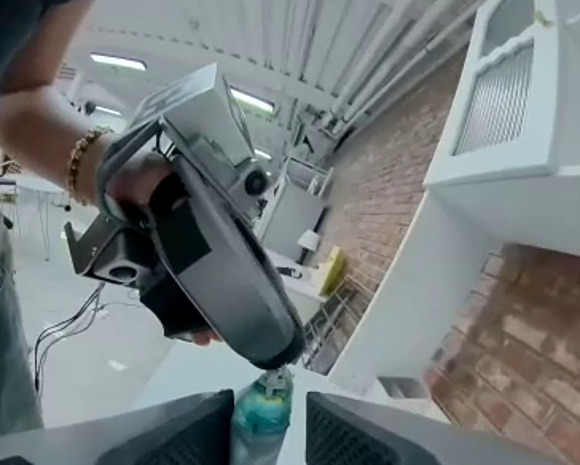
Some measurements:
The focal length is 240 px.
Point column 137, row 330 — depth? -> About 1.62 m
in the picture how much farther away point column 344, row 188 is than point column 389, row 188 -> About 1.03 m
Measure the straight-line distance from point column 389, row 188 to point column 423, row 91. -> About 0.83 m
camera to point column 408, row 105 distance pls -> About 1.71 m
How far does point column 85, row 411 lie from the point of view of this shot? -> About 0.85 m
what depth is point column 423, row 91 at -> About 1.54 m
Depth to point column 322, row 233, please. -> About 2.54 m
